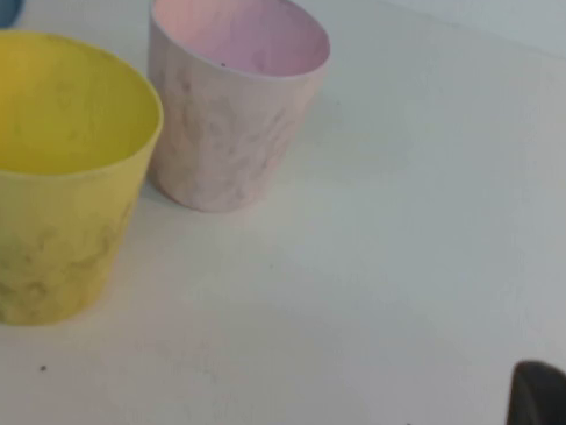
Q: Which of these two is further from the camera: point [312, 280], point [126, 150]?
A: point [312, 280]
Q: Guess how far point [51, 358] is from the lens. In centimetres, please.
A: 26.1
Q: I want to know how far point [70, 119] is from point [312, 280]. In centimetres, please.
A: 12.8
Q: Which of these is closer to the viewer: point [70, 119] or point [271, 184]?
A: point [70, 119]
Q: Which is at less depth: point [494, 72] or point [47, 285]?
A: point [47, 285]
